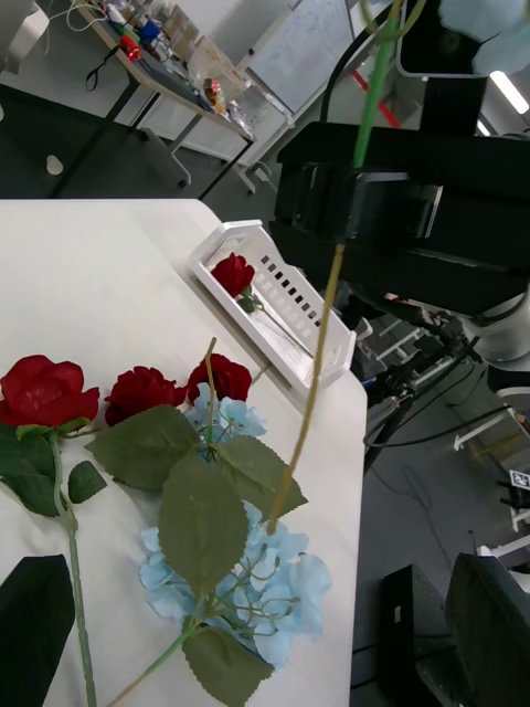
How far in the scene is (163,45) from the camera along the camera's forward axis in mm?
2262

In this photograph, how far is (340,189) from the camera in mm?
150

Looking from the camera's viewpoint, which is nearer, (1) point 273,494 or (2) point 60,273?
(1) point 273,494

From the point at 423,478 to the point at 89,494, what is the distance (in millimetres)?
3638

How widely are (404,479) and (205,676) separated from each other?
10.314ft

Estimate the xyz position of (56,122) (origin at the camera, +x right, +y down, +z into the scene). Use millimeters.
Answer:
(-1203, -1357, 2505)

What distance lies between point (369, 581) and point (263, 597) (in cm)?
200.8

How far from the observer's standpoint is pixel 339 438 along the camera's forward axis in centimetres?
91.1

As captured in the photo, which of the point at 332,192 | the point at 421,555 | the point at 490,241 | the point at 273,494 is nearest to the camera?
the point at 332,192

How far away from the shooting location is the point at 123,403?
1.501ft

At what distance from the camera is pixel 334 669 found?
1.620ft

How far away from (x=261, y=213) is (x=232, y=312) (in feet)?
13.32

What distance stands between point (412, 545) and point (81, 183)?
9.280 ft

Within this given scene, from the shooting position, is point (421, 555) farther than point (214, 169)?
No

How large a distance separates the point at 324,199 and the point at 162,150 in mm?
3689

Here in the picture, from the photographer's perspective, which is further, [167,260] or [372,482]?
[372,482]

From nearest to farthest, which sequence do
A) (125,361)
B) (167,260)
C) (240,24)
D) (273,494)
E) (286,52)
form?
(273,494)
(125,361)
(167,260)
(240,24)
(286,52)

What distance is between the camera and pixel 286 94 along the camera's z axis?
162.08 inches

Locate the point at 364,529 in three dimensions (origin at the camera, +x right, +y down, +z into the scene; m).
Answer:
(0.558, 0.961, 2.355)

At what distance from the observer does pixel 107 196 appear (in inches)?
94.53

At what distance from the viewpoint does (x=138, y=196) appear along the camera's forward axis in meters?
2.70

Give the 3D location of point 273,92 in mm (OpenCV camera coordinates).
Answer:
(97, -2401, 3937)

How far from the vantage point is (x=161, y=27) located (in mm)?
2472
